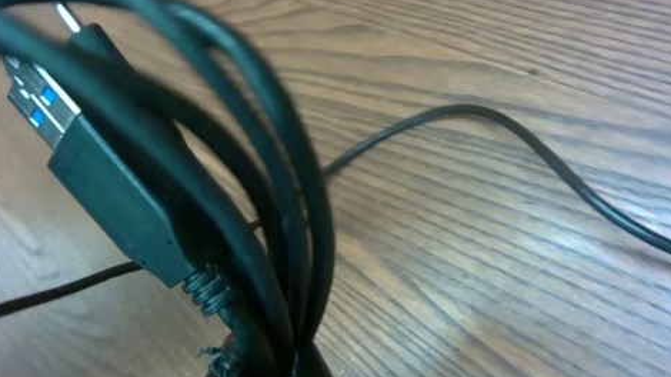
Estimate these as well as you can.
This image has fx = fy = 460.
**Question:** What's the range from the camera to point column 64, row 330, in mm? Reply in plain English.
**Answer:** The depth at point column 64, row 330 is 356 mm.

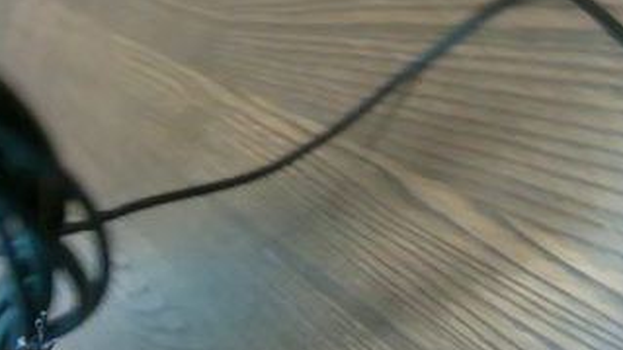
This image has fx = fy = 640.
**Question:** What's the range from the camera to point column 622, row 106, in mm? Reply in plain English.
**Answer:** The depth at point column 622, row 106 is 235 mm.

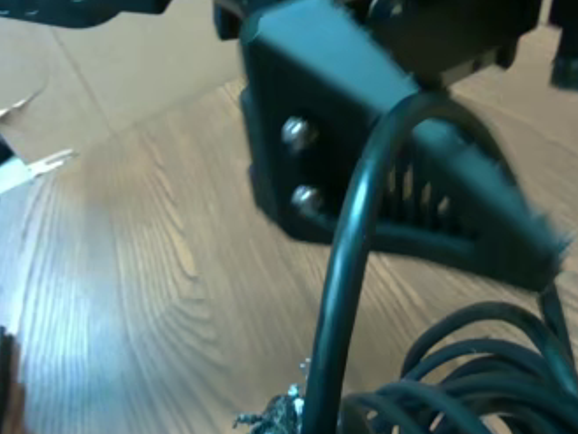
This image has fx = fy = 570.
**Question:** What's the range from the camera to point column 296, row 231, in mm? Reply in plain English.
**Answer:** The depth at point column 296, row 231 is 158 mm.

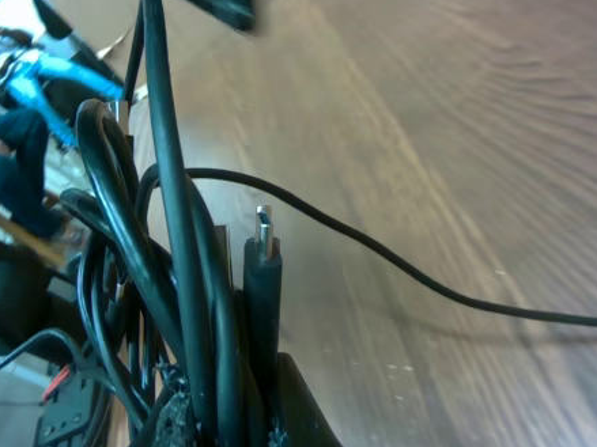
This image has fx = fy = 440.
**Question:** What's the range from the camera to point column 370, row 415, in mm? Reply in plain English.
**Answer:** The depth at point column 370, row 415 is 296 mm.

